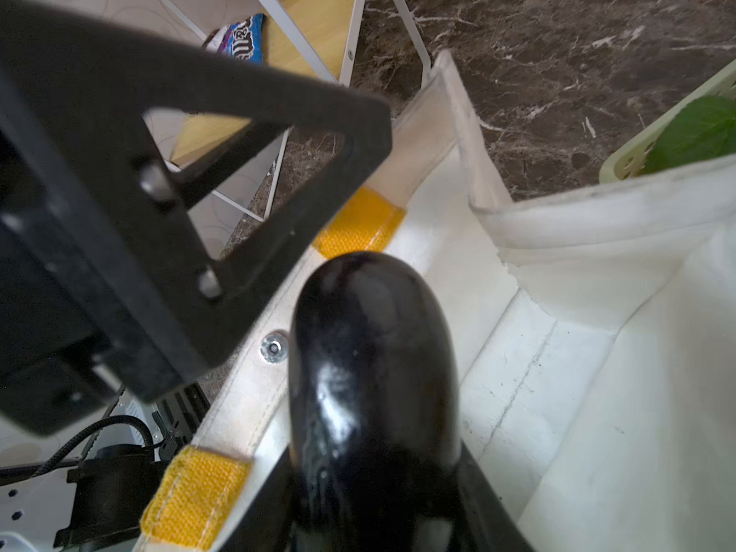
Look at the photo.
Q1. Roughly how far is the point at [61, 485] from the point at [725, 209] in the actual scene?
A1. 48.5 cm

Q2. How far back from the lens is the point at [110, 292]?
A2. 5.5 cm

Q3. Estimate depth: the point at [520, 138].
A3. 33.9 cm

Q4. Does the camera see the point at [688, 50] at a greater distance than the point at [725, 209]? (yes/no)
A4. yes

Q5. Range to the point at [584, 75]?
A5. 32.2 cm

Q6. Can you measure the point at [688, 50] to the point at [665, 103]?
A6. 5.4 cm

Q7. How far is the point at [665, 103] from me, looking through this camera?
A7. 27.5 cm

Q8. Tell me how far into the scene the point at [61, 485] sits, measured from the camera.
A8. 29.7 cm

